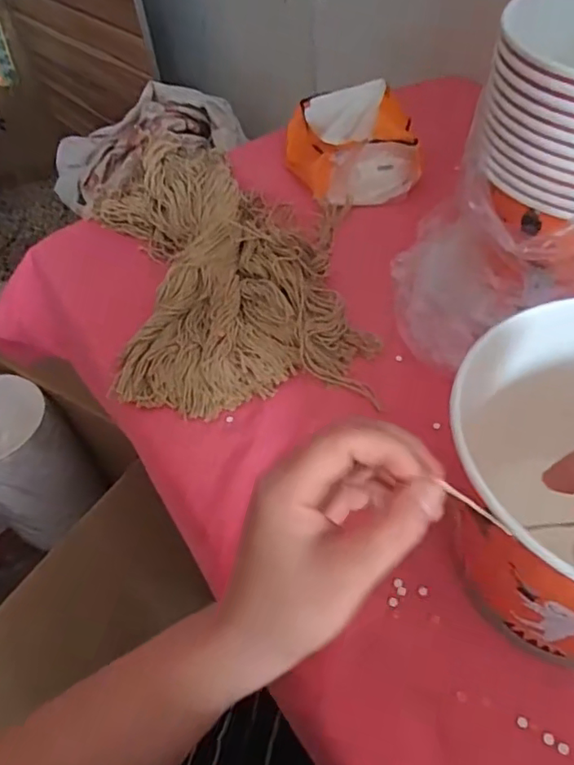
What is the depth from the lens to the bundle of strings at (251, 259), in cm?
51.4
